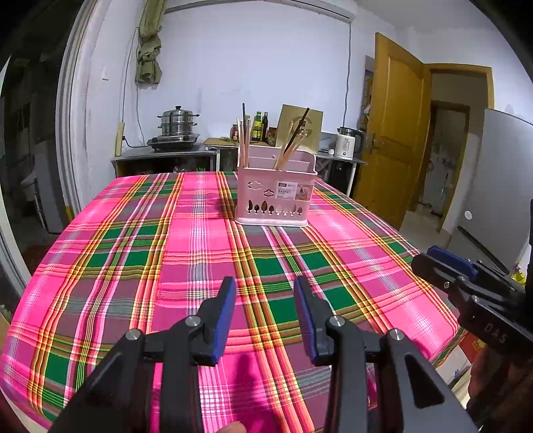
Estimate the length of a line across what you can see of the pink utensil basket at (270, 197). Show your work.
Physical size ≈ 13.8 cm
Edges: (237, 184), (313, 188)
Size in the image = √((313 − 237)² + (188 − 184)²) = 76 px
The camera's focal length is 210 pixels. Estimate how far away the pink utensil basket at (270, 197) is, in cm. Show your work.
Distance from the camera = focal length × physical size ÷ size in the image = 210 × 13.8 ÷ 76 = 38.1 cm
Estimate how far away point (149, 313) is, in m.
0.19
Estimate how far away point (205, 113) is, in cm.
142.7
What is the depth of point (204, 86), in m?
1.31
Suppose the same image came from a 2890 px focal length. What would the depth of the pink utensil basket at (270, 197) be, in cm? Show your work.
Distance from the camera = focal length × physical size ÷ size in the image = 2890 × 13.8 ÷ 76 = 524.8 cm
